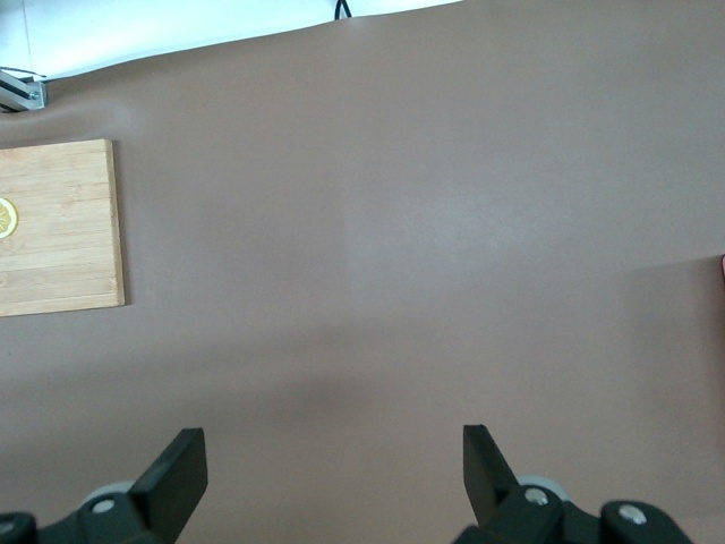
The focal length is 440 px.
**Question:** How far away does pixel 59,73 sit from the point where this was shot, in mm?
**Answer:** 637 mm.

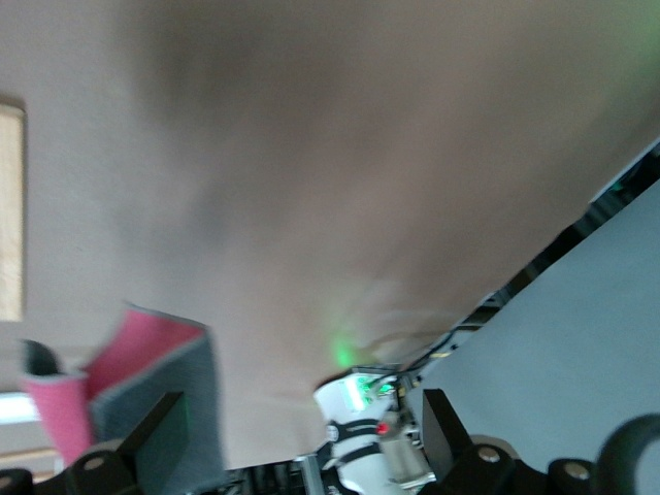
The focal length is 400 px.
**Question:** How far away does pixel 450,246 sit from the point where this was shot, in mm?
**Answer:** 696 mm.

